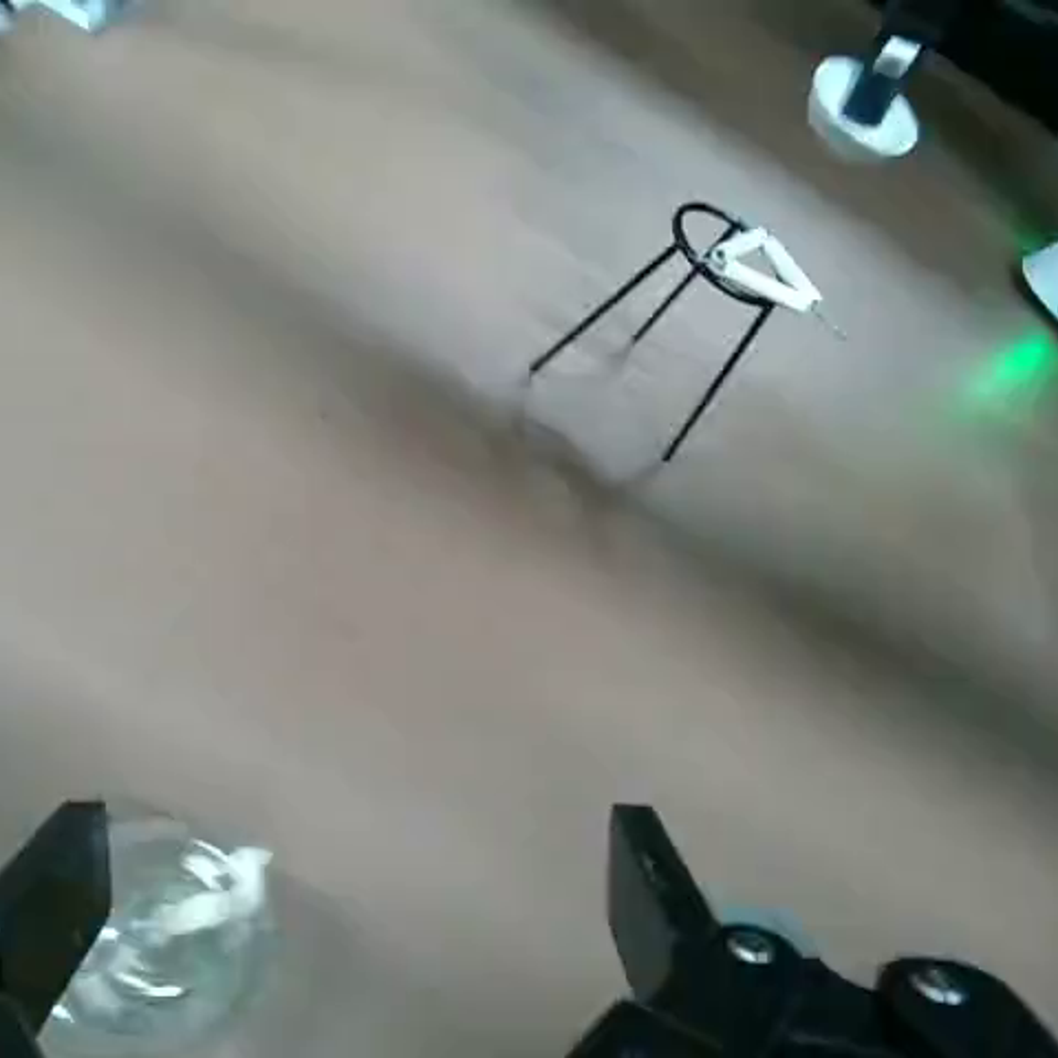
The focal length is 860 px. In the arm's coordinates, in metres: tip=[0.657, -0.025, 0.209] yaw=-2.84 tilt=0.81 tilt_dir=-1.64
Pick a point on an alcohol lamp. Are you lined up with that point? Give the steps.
Alcohol lamp: pixel (175, 926)
Going straight down, the gripper lands at: (193, 977)
Gap right in the image ≈ -0.010 m
Gap up in the image ≈ 0.017 m
Image right, in the arm's axes = (cos(yaw), sin(yaw)) = (cos(-2.84), sin(-2.84)) = (-0.955, -0.297)
Image up, in the arm's axes = (-sin(yaw), cos(yaw)) = (0.297, -0.955)
Move = gap right × image right + gap up × image up = -0.010 × (-0.955, -0.297) + 0.017 × (0.297, -0.955) = (0.015, -0.013) m
New position = tip + move = (0.657, -0.025) + (0.015, -0.013) = (0.672, -0.038) m
Distance to move = √(0.015² + (-0.013)²) = 0.01985 m
Lined up (within 0.02 m)? 0.01985 < 0.02, so yes
